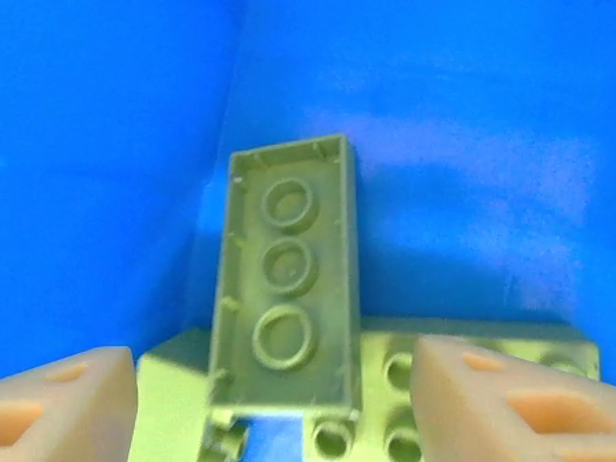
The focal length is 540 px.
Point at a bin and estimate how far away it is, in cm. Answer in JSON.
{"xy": [69, 18], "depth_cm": 8.8}
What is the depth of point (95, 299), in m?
0.111
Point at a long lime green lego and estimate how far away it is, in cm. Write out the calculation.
Pixel: (284, 355)
Edges: (285, 144), (285, 414)
Size in the image = 414 - 144 = 270 px
True size ~ 6.2 cm
Distance = focal length * true size / size in the image = 540 * 6.2 / 270 = 12.4 cm
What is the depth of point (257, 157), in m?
0.139
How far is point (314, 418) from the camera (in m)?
0.125
